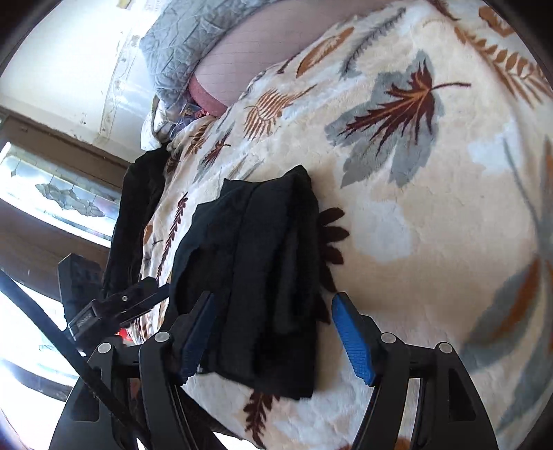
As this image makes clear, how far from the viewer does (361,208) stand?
0.14m

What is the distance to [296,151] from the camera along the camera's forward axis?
0.22m

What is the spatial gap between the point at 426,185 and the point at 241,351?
6.55 inches

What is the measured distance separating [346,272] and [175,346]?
108 millimetres

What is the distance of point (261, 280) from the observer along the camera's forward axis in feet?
0.47

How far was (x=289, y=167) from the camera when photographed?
218 mm

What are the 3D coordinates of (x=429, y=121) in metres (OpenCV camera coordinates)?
(0.116, -0.087, 0.107)

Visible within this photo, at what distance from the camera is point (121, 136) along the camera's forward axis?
1.02 m

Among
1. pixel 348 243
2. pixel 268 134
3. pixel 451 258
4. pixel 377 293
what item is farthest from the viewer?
pixel 268 134

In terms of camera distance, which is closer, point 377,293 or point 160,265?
point 377,293

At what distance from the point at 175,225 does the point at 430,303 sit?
477 mm

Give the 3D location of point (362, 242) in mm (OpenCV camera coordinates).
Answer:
(58, 3, 131)

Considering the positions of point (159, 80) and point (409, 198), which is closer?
point (409, 198)

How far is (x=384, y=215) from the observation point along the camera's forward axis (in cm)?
12.4

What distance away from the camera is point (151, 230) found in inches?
22.80

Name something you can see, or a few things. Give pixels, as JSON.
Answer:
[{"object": "grey quilted pillow", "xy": [180, 45]}, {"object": "wood-framed window", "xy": [59, 180]}, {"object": "painted wall", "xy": [69, 69]}]

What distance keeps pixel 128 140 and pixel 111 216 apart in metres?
0.52

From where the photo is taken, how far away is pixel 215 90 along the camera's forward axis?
522mm
